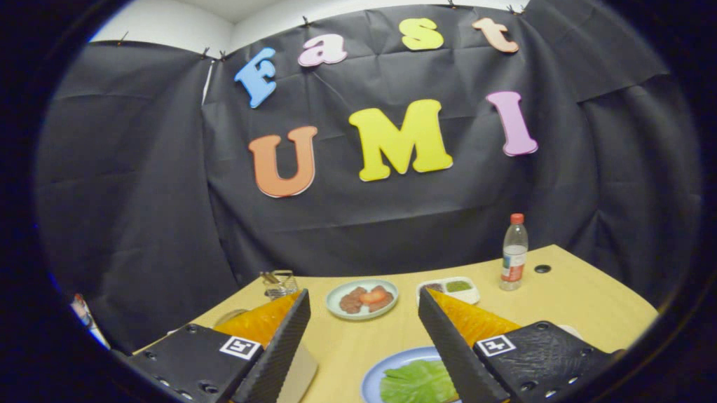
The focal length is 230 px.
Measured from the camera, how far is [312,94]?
34.30 inches

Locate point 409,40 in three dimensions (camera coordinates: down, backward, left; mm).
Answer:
(-838, -746, -220)

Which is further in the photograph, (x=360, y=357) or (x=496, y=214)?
(x=496, y=214)

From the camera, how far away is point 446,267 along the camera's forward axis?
0.823 meters

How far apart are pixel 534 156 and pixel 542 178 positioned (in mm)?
113

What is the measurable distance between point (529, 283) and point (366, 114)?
0.875m

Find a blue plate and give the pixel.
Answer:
[372,394]

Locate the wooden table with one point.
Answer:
(581,308)

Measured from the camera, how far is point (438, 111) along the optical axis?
0.783m

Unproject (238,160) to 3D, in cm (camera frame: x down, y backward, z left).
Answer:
(-20.9, -92.8, 56.0)

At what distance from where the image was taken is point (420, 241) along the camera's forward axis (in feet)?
2.724

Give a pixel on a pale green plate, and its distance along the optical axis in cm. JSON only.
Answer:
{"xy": [336, 305], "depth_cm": 55.4}

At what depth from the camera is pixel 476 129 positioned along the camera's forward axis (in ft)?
2.479

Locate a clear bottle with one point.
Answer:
[514,251]

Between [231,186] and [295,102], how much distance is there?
52.0cm

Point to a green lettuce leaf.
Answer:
(417, 383)

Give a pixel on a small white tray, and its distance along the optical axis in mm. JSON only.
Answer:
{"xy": [469, 296], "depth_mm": 465}

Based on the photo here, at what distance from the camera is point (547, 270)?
1.421ft

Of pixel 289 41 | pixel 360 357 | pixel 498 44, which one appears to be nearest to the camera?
pixel 360 357

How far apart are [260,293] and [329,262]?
0.325 metres

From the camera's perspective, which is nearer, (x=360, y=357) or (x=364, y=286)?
(x=360, y=357)

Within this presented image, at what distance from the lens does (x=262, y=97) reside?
0.904 meters

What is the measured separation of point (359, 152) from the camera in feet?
2.823
